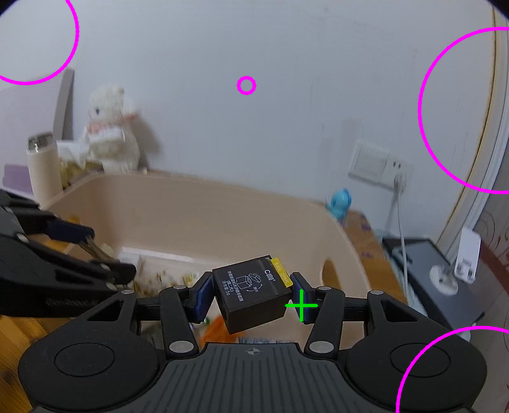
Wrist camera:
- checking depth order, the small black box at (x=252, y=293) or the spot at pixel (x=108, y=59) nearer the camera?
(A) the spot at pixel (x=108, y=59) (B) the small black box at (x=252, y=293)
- (B)
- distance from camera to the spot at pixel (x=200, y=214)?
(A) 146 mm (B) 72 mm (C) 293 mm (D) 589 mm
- (C)
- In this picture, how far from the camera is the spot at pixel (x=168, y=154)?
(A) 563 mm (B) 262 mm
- (A)
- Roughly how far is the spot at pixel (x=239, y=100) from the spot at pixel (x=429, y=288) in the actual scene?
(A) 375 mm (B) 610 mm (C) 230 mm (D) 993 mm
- (B)
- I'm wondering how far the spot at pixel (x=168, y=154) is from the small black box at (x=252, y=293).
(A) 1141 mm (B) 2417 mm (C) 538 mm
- (C)
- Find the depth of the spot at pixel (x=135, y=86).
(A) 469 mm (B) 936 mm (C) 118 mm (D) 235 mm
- (A)
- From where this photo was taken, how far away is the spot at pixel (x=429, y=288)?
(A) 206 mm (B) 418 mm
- (B)
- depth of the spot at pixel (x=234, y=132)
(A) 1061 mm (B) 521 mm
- (B)
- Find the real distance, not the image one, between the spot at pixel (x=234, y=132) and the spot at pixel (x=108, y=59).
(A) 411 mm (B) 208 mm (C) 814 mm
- (A)
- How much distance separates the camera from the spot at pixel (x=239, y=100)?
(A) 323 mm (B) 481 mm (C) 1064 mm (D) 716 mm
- (B)
